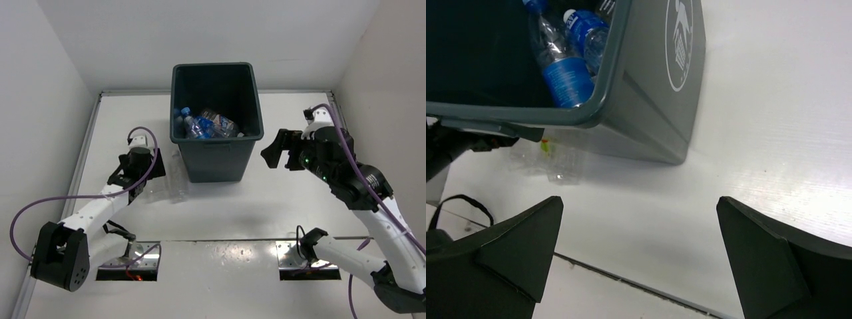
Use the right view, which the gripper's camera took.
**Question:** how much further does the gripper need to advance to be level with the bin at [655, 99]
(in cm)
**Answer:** 13.6 centimeters

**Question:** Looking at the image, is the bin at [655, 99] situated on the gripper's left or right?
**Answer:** right

